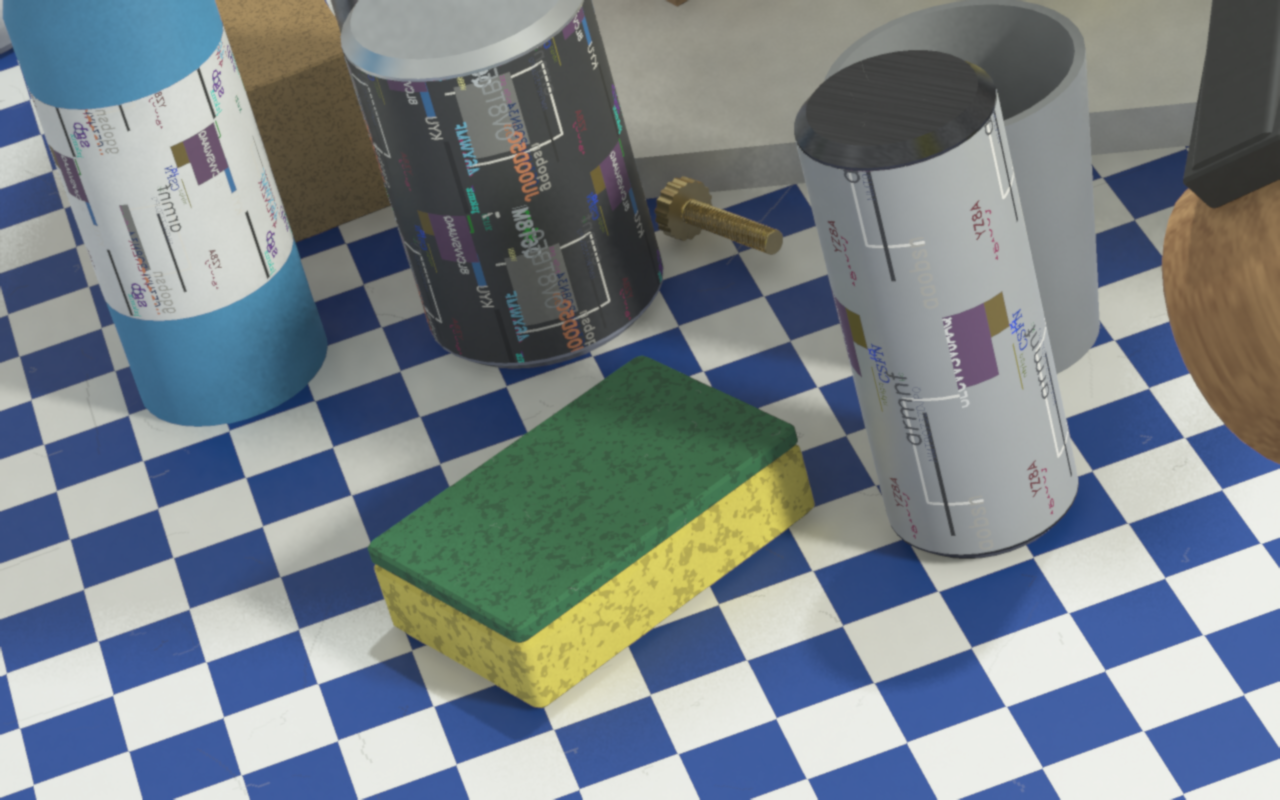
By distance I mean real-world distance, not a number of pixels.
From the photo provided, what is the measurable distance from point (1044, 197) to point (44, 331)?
0.356 meters

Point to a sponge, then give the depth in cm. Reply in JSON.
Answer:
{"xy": [591, 529], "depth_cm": 112.1}

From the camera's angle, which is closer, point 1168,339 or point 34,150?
point 1168,339

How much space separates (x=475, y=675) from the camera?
1.130m

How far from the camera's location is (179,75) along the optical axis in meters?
1.198

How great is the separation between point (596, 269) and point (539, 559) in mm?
141

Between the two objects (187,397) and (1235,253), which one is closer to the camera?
(1235,253)

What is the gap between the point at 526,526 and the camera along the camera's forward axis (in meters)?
1.129

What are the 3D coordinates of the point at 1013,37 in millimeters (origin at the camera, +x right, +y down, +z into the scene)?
(106, -103, 1177)

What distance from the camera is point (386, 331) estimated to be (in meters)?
1.281

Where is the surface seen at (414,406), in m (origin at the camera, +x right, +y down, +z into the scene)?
(-0.068, 0.002, 1.244)

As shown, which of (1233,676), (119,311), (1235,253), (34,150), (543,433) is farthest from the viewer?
(34,150)

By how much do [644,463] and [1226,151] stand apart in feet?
1.888

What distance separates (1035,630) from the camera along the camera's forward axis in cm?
109.1

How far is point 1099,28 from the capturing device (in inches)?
51.20

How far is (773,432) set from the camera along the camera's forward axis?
3.736 feet

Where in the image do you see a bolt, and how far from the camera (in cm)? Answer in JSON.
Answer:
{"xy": [698, 213], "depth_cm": 127.2}

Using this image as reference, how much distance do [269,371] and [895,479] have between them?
0.231 m

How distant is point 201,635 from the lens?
1174mm
